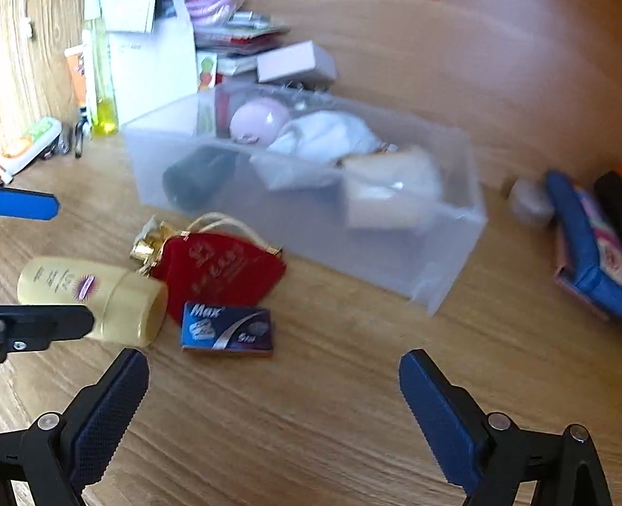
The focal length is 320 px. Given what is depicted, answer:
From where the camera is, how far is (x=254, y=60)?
0.325m

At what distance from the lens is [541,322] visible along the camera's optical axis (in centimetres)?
20.9

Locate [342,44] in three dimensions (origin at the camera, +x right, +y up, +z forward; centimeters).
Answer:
(4.6, 26.0, 34.2)

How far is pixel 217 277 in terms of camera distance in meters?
0.184

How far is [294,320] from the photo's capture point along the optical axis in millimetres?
185

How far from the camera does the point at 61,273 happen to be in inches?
5.82

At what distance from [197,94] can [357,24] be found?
0.701 feet

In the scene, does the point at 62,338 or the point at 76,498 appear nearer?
the point at 76,498

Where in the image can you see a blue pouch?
(593, 247)

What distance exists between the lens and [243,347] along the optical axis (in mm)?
156

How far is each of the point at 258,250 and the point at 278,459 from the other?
5.04 inches

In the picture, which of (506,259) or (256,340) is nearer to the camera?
(256,340)

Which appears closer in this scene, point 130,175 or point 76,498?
point 76,498

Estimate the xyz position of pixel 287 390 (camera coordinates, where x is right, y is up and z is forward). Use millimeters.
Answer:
(-11, -68, 151)

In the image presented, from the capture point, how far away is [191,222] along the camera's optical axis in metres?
0.239

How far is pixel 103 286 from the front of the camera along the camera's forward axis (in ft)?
0.485

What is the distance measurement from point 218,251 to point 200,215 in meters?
0.058

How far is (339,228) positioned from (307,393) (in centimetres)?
9.7
